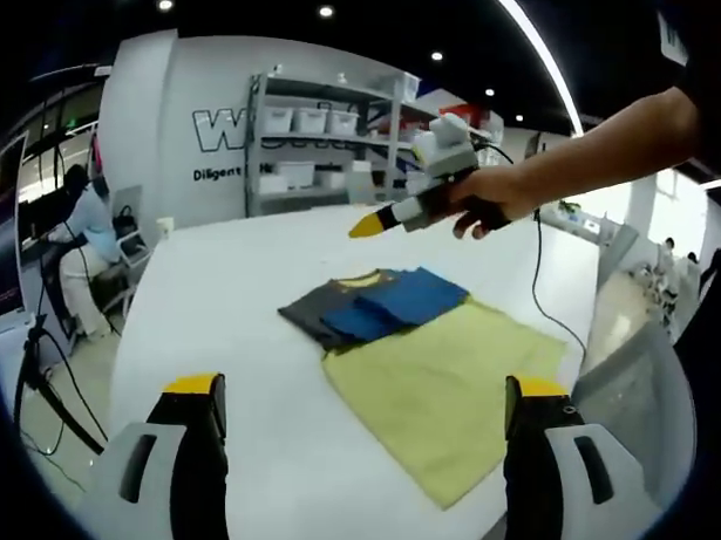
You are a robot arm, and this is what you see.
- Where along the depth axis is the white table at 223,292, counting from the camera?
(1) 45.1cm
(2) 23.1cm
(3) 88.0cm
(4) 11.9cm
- 1
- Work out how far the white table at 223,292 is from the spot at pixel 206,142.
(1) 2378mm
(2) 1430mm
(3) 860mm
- 1
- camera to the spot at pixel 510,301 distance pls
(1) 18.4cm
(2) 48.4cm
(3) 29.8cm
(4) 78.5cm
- 2
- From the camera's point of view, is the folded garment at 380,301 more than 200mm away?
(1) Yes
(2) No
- 1
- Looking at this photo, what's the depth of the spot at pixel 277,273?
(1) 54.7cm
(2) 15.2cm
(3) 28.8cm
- 1
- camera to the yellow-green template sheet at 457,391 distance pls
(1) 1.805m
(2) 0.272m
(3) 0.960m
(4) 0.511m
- 2
